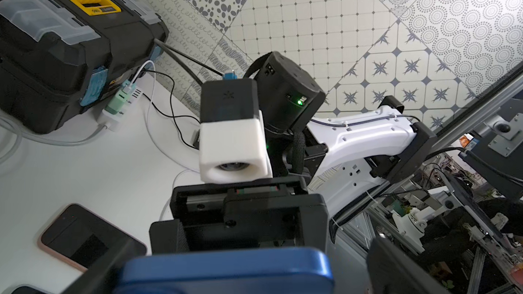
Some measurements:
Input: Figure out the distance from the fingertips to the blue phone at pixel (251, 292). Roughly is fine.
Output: 2 centimetres
